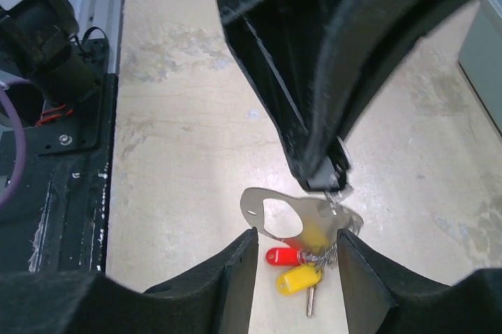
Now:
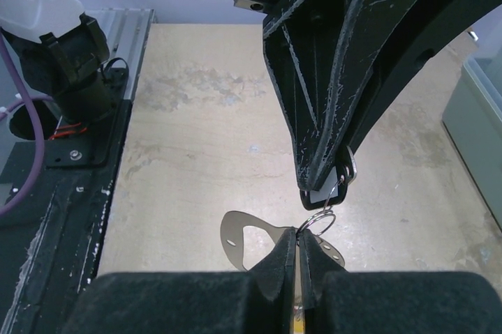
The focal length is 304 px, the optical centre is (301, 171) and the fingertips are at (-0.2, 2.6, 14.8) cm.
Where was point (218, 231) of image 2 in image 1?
[224, 205]
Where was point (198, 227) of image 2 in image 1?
[202, 203]
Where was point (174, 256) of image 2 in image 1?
[180, 236]
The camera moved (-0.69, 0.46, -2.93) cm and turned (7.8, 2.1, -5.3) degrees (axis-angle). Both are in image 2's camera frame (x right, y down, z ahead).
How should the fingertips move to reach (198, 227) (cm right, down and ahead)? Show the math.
In image 1: (202, 203)
Lens distortion: small
Corrected for the turn = (202, 203) rotated by (-7.8, -2.1, 5.3) degrees = (183, 236)
Disparity in x = 183 - 198 = -15 px
Pixels from centre = 183 - 301 = -118 px
Depth = (focal length * move right - pixels from centre * move ahead) / disparity = (304 * (-0.69) - (-118) * (-2.93)) / (-15) = (-209.76 - 345.74) / (-15) = -555.5 / (-15) = 37.0 cm
Right of the camera = (x - centre x) * depth / focal length = (198 - 301) * 37.0 / 304 = -12.5 cm
Down from the camera = (y - centre y) * depth / focal length = (227 - 171) * 37.0 / 304 = 6.8 cm
Offset = (right, down, depth) - fingertips = (-12.5, 6.8, 37.0) - (-0.2, 2.6, 14.8) = (-12.3, 4.2, 22.2) cm
Between the fingers? no
